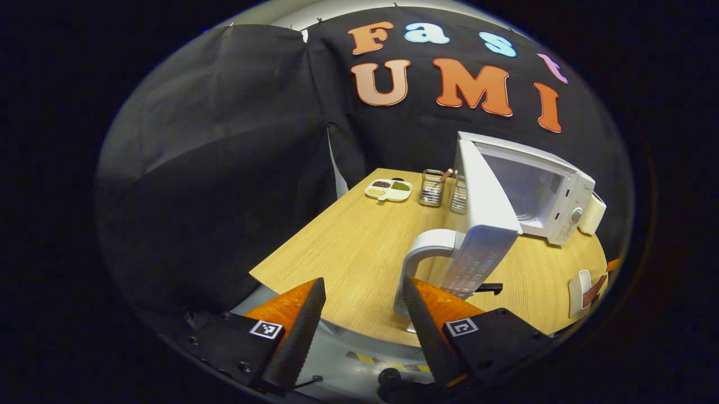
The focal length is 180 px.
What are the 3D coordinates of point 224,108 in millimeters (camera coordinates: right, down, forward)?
(-512, -415, 434)

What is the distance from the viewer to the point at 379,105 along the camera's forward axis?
0.784 meters

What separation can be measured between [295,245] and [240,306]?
3.255ft

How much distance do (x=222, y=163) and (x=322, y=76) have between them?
0.738 meters

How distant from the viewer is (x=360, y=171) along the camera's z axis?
112.4cm

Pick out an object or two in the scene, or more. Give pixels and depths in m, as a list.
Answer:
- swung-out microwave door [483,224]: 0.079 m

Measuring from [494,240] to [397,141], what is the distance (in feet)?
2.935

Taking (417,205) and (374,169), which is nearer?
(417,205)

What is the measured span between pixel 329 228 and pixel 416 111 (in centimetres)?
71.8

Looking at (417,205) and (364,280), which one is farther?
(417,205)

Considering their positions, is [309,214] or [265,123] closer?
[265,123]

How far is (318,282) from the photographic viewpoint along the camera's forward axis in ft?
0.429

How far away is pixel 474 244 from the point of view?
3.40 inches

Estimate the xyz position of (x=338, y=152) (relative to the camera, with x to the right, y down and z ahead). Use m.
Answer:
(-0.131, -0.366, 1.064)

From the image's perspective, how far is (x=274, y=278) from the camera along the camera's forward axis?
32.7 centimetres

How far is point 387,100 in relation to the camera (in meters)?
0.747

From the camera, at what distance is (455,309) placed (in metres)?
0.079

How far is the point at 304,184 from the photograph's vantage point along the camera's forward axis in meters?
0.951
